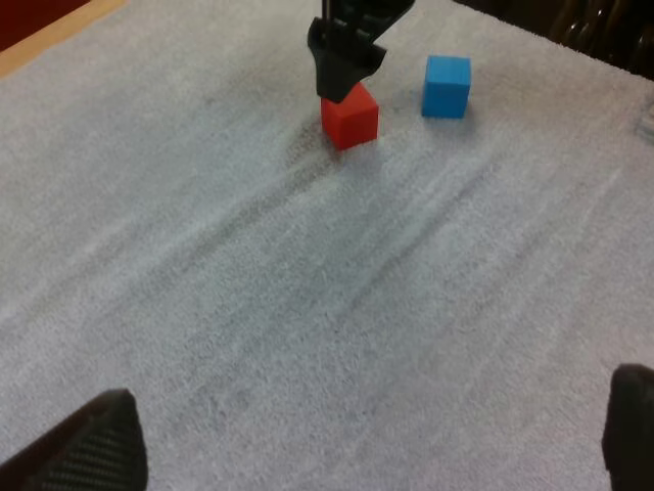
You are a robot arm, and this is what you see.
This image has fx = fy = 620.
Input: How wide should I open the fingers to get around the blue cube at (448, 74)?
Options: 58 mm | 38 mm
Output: 38 mm
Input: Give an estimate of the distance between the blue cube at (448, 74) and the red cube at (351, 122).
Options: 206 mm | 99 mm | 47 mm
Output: 99 mm
